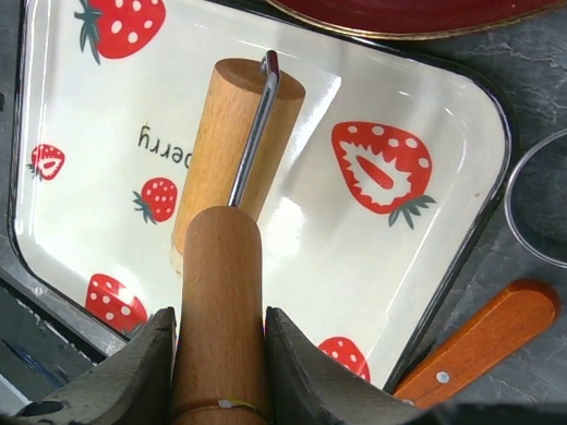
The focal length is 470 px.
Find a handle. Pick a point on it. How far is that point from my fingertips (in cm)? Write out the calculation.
Where the fingertips would meet: pixel (221, 317), depth ~ 14.9 cm
Handle: pixel (518, 315), depth ~ 22.8 cm
Ahead = object depth - fingertip depth = 22.8 - 14.9 = 7.9 cm
Right of the fingertips ~ 14.4 cm
Down from the fingertips ~ 0.8 cm
Distance = sqrt(ahead**2 + right**2 + down**2) = sqrt(7.9**2 + 14.4**2 + 0.8**2) = 16.4 cm
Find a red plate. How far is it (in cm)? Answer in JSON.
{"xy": [379, 26], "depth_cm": 23.8}
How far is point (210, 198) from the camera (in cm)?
21.1
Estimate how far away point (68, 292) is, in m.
0.444
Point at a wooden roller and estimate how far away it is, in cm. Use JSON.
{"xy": [236, 84], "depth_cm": 18.3}
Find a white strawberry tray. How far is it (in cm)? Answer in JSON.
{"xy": [383, 193], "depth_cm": 26.5}
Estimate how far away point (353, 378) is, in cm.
8.9
